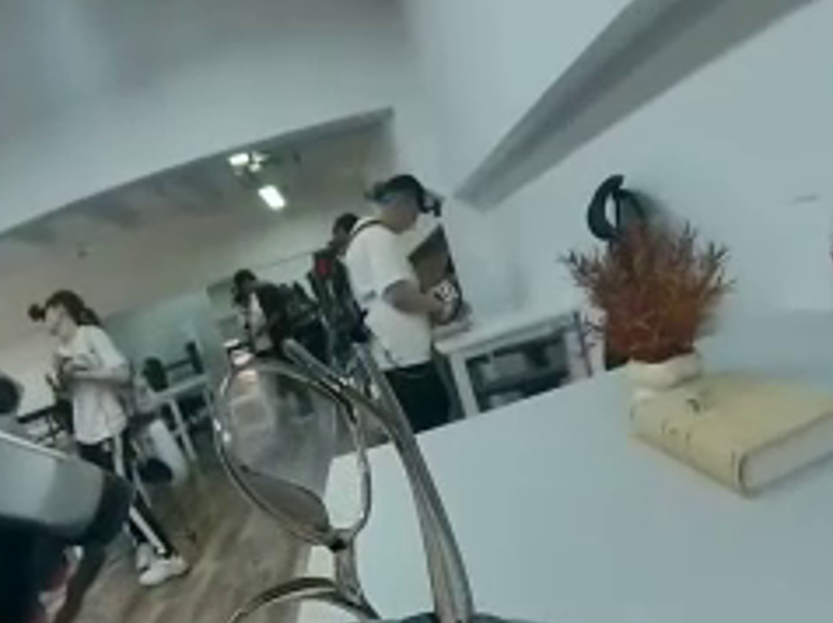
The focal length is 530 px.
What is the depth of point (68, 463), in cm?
13.8
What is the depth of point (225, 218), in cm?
403.1
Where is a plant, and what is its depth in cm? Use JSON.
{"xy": [656, 288], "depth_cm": 61.3}
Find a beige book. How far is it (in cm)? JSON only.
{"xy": [743, 432], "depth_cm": 46.2}
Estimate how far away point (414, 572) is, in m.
0.481
